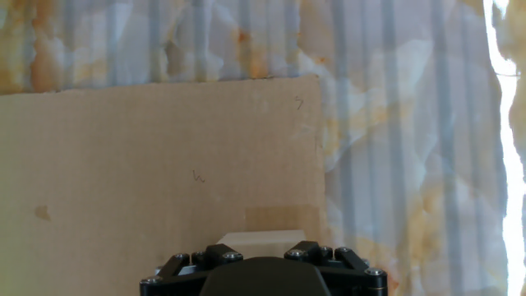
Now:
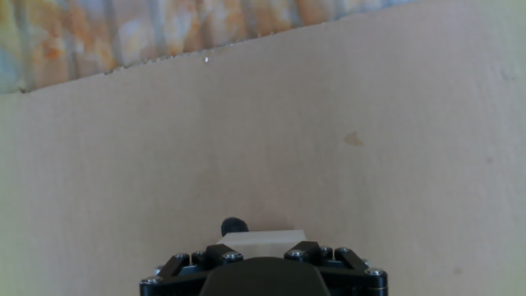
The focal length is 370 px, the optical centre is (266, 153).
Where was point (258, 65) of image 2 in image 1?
out of view
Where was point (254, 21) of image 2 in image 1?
out of view
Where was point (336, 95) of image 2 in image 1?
[39, 167]
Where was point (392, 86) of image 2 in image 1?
[91, 168]
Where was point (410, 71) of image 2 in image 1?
[111, 156]
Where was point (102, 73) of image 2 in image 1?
out of view
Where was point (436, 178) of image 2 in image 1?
[109, 266]
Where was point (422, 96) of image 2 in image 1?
[116, 183]
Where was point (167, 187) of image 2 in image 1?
out of view
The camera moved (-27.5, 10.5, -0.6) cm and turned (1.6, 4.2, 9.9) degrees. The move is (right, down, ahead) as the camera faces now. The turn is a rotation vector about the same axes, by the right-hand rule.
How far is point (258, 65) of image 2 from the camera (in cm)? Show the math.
In image 1: out of view, so can't triangulate
Estimated depth: about 32.0 cm
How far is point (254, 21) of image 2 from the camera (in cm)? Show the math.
In image 1: out of view, so can't triangulate
Estimated depth: about 32.9 cm
